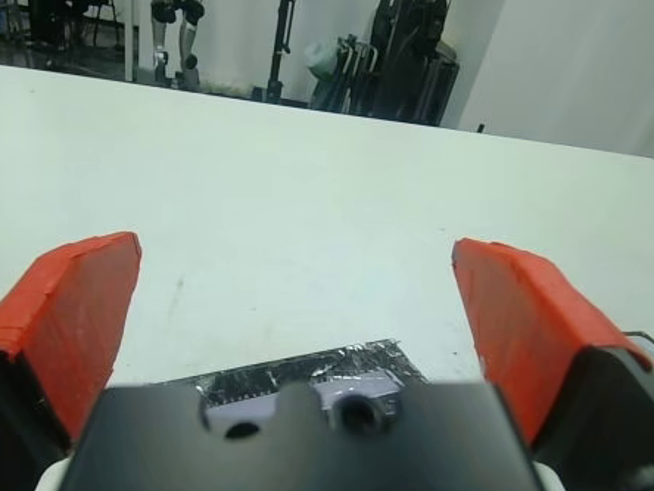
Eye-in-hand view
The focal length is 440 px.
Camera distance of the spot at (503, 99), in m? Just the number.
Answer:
2.69
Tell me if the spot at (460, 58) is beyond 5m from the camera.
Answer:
nope
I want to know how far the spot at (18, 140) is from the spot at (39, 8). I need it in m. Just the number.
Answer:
3.20
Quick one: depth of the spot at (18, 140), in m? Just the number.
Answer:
0.34
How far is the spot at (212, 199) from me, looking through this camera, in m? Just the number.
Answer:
0.34
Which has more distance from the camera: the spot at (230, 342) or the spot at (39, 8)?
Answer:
spot at (39, 8)
